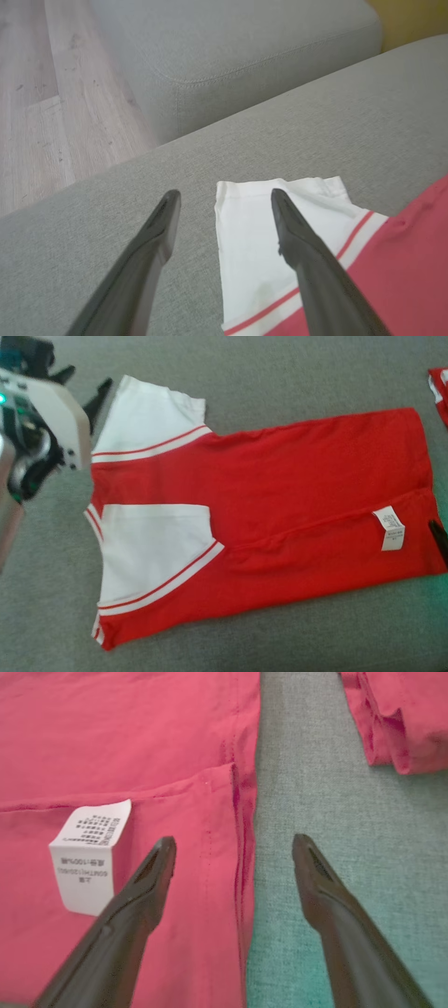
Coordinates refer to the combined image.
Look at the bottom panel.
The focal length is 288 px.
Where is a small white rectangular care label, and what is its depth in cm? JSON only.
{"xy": [89, 853], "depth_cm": 11.4}
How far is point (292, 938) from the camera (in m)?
0.119
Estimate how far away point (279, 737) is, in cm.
16.1
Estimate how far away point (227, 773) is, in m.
0.129
